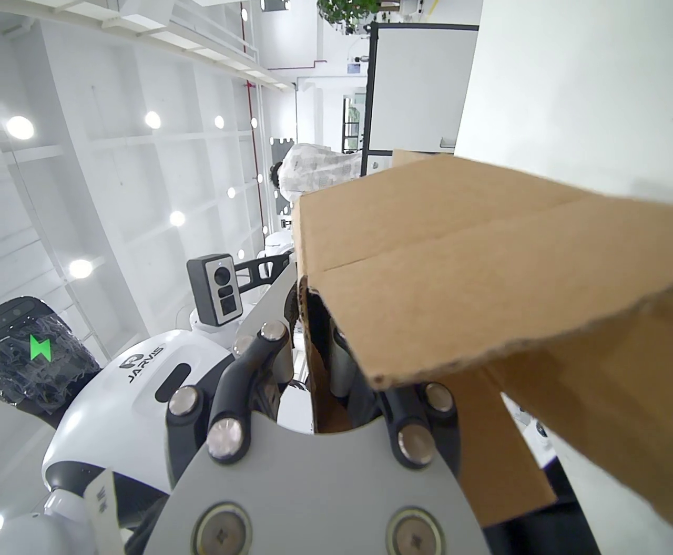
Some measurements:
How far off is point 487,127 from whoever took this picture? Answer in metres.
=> Close to 0.431 m.
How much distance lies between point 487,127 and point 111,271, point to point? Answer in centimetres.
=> The distance is about 503.2 cm.
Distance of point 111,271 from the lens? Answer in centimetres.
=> It's roughly 389.7 cm from the lens.
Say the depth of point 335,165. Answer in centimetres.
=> Depth: 136.8 cm.
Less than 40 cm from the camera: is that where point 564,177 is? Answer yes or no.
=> Yes
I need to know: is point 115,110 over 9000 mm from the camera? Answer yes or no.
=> No
